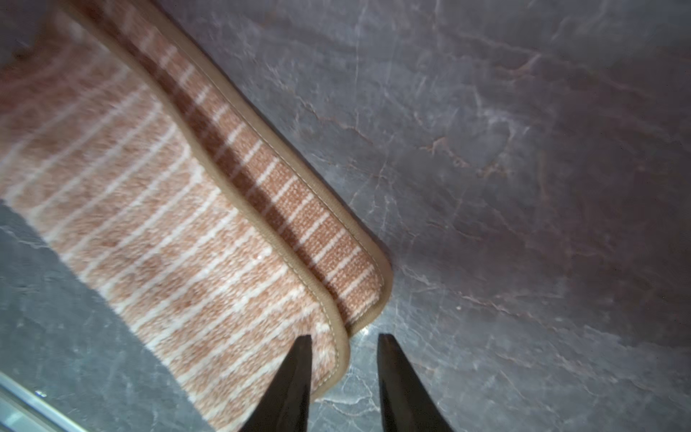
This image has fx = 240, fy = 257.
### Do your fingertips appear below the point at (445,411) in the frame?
No.

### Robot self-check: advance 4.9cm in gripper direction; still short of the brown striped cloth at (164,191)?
Yes

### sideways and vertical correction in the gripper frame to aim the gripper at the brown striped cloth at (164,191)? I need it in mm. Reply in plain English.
The alignment correction needed for the brown striped cloth at (164,191) in the gripper's own frame is 107mm left and 34mm up.

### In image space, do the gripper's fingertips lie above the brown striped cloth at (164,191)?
No.

